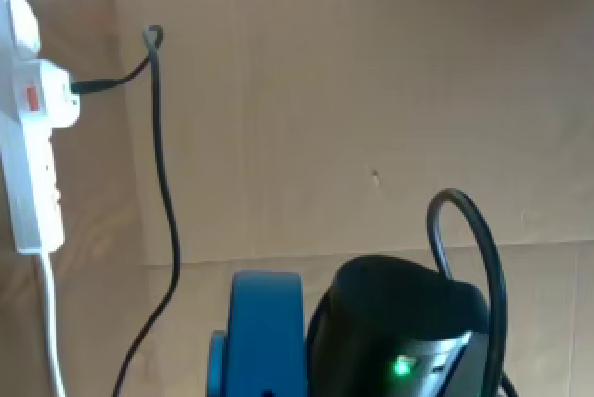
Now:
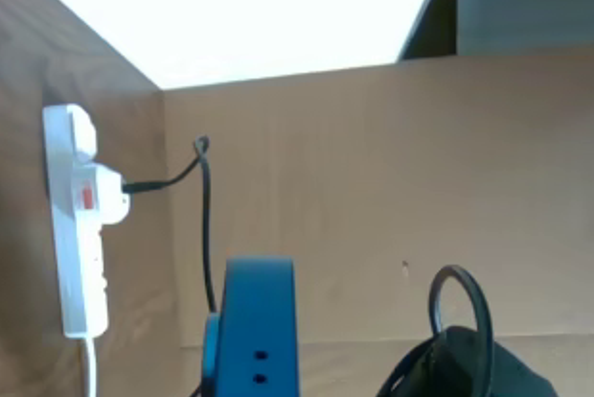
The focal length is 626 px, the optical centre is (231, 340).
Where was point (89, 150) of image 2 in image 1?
[31, 43]
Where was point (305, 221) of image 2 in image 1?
[272, 128]
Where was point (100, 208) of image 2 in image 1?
[47, 110]
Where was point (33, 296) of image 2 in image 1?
out of view
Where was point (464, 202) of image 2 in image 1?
[437, 105]
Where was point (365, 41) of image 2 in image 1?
out of view
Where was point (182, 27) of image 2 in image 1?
out of view
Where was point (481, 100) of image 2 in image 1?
out of view
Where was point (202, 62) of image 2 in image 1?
out of view
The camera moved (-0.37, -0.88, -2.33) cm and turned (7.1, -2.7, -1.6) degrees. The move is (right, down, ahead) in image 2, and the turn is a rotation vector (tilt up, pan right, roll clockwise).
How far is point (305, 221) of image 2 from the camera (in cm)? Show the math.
In image 1: (272, 128)
Lens distortion: small
Corrected for the turn = (272, 128) rotated by (-7.1, 2.7, 1.6) degrees = (305, 212)
Parallax in y = 212 - 221 = -9 px, too small to triangulate
Estimated depth ~ 95.9 cm
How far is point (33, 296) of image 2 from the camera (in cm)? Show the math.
In image 1: out of view, so can't triangulate
Estimated depth ~ 51.0 cm
